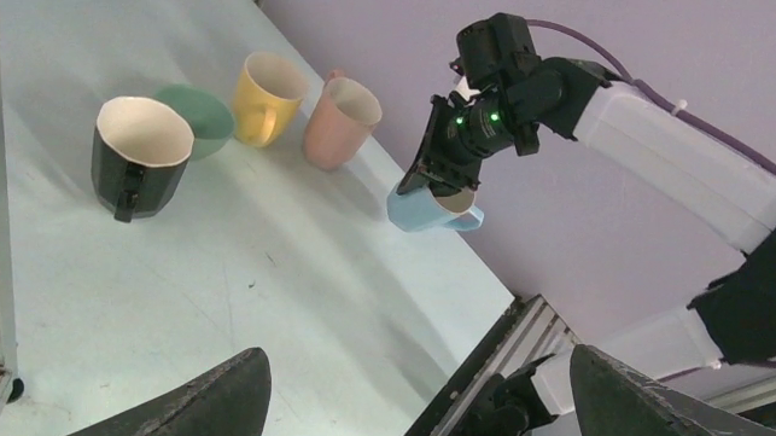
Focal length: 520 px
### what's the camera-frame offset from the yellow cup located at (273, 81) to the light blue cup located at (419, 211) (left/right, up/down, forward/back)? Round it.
Right 0.19 meters, down 0.17 meters, forward 0.01 meters.

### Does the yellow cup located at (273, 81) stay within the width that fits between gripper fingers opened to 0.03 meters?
No.

